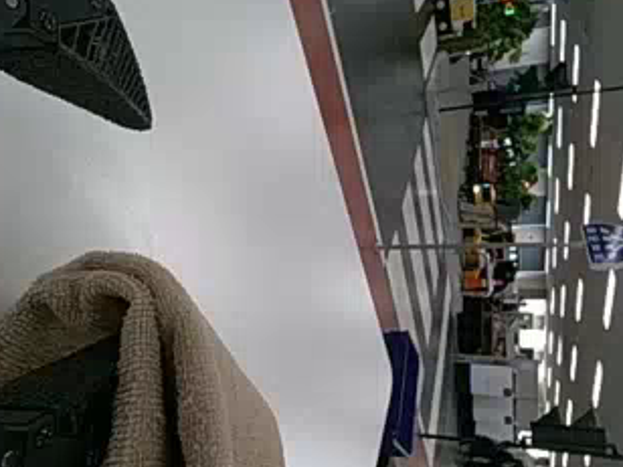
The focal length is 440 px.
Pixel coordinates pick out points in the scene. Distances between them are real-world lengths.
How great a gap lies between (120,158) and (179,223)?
60 millimetres

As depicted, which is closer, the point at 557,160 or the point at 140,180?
the point at 140,180

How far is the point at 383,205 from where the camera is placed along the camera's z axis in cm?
397.6

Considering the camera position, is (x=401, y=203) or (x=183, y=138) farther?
(x=401, y=203)

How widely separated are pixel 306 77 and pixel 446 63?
26.974 ft

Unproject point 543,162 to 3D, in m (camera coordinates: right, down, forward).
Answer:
(4.876, -1.492, 9.066)

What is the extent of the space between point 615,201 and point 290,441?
26.255 feet

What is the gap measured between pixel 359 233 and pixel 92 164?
10.713 feet

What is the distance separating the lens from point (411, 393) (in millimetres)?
2277

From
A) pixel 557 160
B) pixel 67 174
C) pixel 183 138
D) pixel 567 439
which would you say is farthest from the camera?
pixel 557 160

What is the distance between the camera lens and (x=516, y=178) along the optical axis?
906.1cm

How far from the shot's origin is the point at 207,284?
320 mm

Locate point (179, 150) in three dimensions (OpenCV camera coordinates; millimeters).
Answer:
(-89, -56, 296)

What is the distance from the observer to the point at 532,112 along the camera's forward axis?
912.6cm

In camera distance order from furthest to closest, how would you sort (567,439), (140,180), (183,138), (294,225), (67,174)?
(567,439), (294,225), (183,138), (140,180), (67,174)

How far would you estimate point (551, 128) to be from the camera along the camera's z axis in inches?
356.08

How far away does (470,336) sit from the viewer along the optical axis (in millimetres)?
8492

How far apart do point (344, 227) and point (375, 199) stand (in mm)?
3227

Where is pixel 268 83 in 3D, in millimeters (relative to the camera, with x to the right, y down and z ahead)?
(-41, -140, 409)

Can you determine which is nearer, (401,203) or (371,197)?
(371,197)

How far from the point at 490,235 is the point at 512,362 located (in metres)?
2.482

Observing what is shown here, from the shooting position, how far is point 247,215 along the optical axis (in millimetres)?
372

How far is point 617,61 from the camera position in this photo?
6.272 metres
